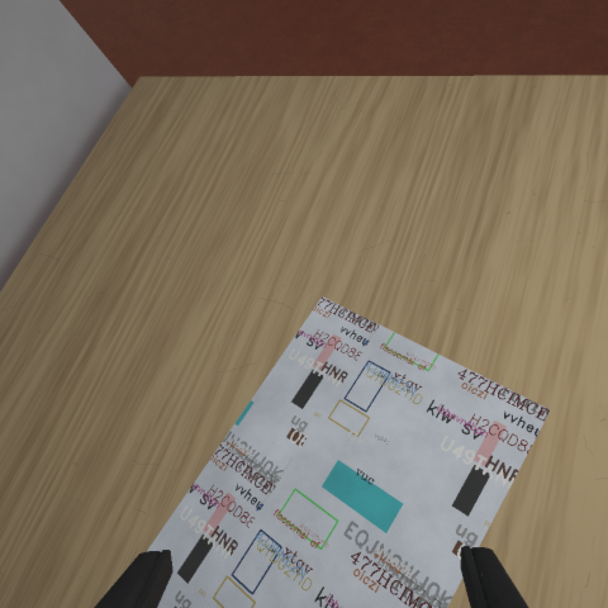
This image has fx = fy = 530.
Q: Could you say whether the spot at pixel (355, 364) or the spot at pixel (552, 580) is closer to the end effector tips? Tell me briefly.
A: Closest is the spot at pixel (552, 580).
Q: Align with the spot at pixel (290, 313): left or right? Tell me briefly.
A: The answer is left.
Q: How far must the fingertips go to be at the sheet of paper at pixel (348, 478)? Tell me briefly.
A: Around 27 cm to the sheet of paper.
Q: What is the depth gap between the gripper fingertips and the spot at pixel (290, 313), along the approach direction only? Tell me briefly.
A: About 34 cm, forward only.
